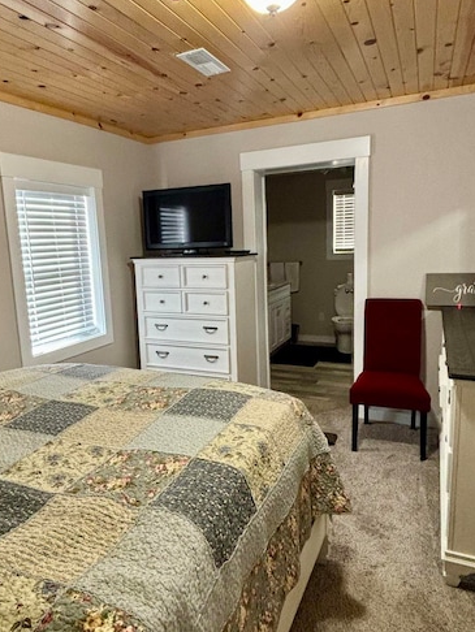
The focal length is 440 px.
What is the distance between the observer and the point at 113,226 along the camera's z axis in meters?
3.45

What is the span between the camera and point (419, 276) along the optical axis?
10.6ft

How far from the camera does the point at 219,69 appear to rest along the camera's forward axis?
2374mm

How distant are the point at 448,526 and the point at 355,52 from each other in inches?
89.0

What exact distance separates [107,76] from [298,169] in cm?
169

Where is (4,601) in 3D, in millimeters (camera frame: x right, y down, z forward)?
(-442, 537, 807)

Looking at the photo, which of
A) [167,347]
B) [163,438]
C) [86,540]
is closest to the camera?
[86,540]

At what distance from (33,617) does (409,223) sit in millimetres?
3146

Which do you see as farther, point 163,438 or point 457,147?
point 457,147

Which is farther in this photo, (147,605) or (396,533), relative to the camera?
(396,533)

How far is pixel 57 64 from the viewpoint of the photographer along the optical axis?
2.19m

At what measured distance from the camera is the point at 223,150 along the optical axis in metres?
3.63

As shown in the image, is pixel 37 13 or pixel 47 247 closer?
pixel 37 13

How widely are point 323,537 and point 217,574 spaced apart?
1108 mm

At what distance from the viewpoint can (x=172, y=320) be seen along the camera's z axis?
343 cm

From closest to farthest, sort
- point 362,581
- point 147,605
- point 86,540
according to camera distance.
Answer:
point 147,605 → point 86,540 → point 362,581

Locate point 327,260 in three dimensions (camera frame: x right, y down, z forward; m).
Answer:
(1.11, -0.71, 5.72)

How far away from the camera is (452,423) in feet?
6.14

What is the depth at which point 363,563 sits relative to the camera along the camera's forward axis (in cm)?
203

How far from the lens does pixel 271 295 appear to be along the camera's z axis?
201 inches

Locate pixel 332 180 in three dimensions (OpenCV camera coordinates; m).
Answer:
(1.12, -1.66, 5.45)

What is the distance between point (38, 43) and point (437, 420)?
3369 mm

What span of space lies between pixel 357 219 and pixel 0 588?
10.1ft
